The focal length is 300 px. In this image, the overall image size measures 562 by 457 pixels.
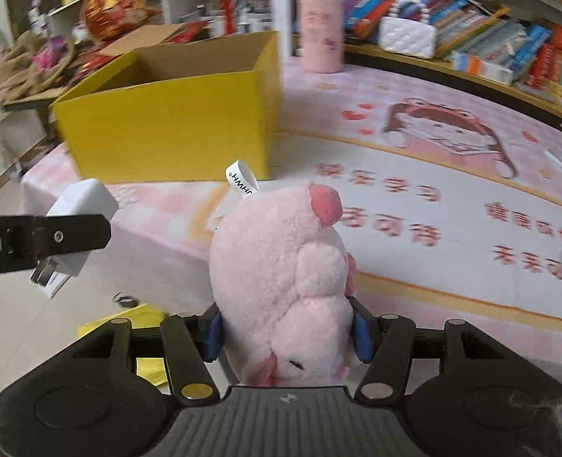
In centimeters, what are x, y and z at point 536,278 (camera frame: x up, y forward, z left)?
(-4.9, 22.1, -25.2)

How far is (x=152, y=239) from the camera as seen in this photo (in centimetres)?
27.5

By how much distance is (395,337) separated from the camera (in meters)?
0.080

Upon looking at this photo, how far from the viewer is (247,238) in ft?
0.393

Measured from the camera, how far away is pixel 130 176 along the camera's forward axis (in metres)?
0.326

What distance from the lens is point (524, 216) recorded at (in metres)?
0.279

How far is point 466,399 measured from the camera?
48mm

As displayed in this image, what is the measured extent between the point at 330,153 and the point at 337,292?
0.901 ft

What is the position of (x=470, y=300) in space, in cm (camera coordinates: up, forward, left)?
(-6.0, 21.5, -15.7)

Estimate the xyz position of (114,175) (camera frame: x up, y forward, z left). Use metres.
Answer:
(0.064, 0.325, 0.200)

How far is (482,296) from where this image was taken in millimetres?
216

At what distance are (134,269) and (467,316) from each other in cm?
35.1

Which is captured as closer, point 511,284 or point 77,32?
point 511,284

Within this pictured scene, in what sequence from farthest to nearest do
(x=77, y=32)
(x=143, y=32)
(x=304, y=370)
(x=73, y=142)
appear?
1. (x=77, y=32)
2. (x=143, y=32)
3. (x=73, y=142)
4. (x=304, y=370)

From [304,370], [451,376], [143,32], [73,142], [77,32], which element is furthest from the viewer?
[77,32]

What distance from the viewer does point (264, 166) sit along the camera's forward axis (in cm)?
31.0

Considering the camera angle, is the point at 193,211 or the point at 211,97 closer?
the point at 211,97

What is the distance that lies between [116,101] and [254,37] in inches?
9.50

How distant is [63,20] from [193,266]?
1.556m

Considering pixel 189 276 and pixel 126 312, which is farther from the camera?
pixel 126 312

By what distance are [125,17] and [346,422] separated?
1117mm

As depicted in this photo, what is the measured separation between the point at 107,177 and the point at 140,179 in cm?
4.8

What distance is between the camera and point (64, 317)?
99.8 cm
